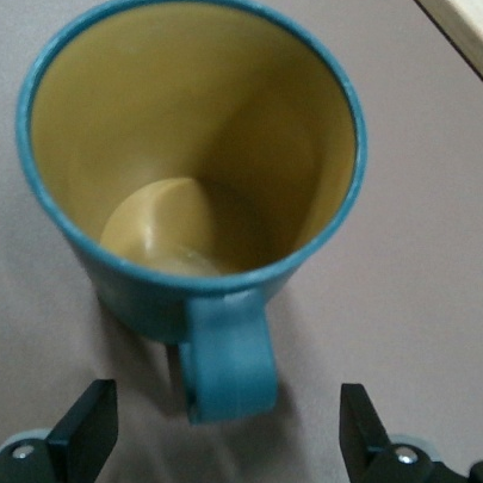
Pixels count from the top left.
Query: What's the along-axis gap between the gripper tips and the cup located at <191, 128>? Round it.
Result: Approx. 2 cm
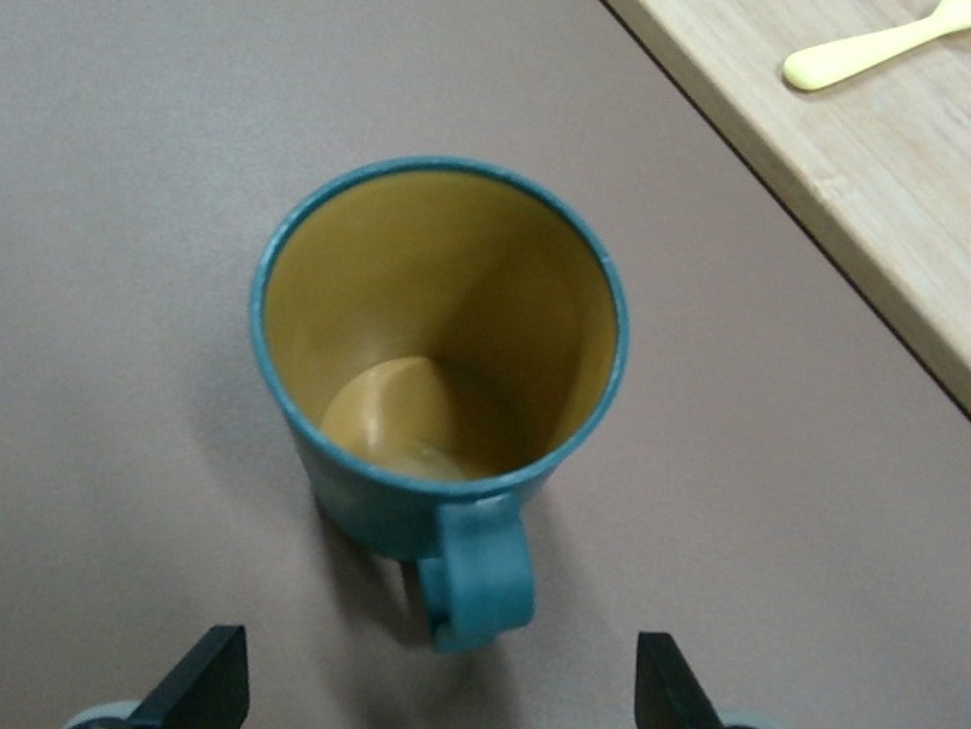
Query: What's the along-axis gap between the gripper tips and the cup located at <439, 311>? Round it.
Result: Approx. 6 cm
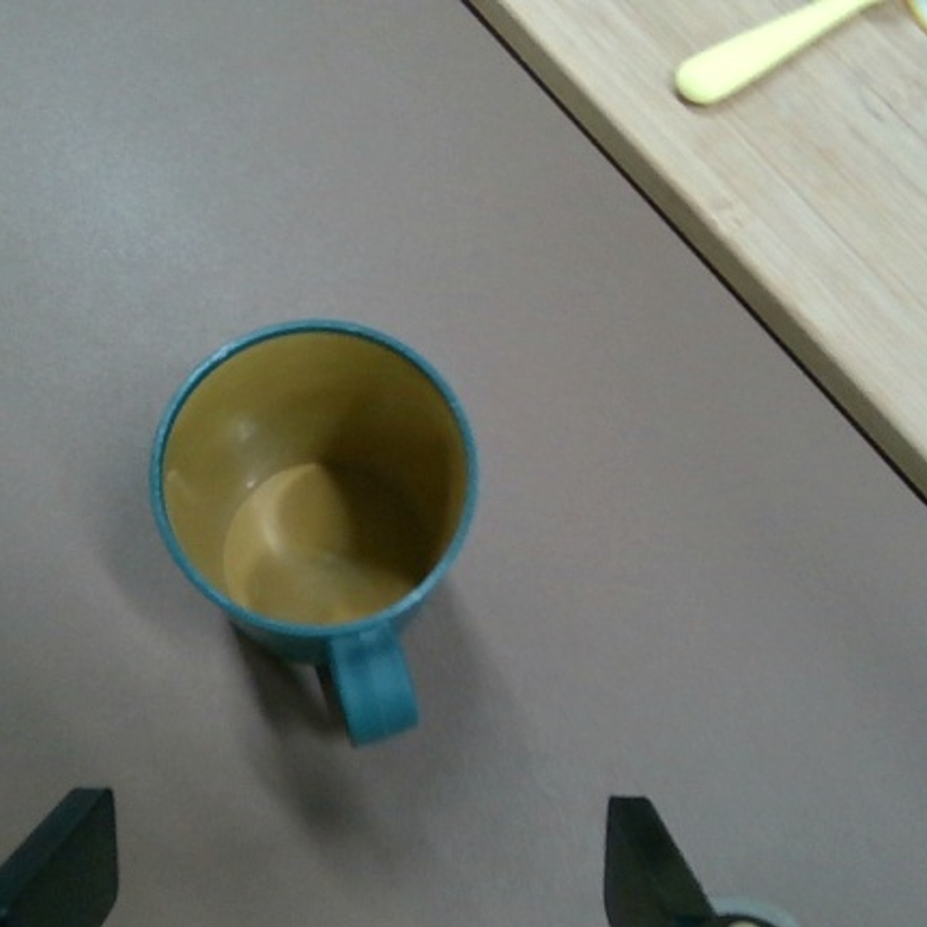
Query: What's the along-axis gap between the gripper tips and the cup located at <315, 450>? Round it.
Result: Approx. 14 cm
